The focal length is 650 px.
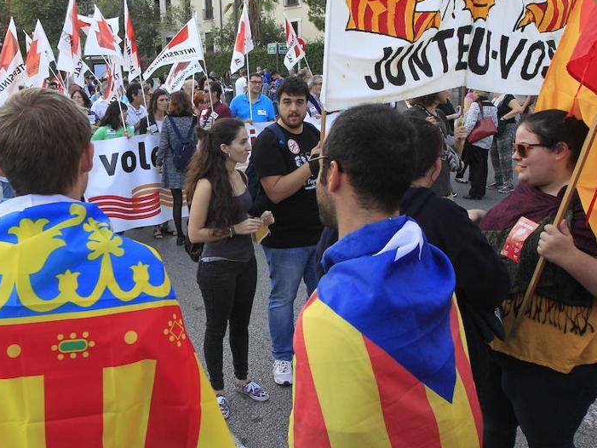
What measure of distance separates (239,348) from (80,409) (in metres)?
2.59

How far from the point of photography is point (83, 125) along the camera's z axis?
1.81 meters

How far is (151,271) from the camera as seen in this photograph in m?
1.80

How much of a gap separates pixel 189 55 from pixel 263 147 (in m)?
6.44

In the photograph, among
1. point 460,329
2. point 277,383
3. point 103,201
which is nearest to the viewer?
point 460,329

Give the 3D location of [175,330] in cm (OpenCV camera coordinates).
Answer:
(-35, 30, 182)

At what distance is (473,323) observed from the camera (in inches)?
102

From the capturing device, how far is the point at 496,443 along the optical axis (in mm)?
3093

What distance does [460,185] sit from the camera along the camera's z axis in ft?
38.3

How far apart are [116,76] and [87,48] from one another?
176cm

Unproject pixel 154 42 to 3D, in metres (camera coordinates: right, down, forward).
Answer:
(-11.07, -14.03, 48.64)

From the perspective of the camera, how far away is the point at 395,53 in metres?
3.65

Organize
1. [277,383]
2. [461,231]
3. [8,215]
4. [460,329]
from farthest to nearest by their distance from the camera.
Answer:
1. [277,383]
2. [461,231]
3. [460,329]
4. [8,215]

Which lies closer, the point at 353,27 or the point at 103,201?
the point at 353,27

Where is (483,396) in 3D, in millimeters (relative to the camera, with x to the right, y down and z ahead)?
(802, 760, 3021)

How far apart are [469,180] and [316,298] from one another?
33.3 ft

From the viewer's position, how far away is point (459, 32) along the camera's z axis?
3899 millimetres

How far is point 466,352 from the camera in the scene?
6.81 ft

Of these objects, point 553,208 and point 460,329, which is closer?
point 460,329

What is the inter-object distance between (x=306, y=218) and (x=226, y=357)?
1389mm

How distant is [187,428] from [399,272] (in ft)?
2.43

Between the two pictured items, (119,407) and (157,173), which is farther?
(157,173)

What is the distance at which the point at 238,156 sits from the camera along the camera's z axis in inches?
156
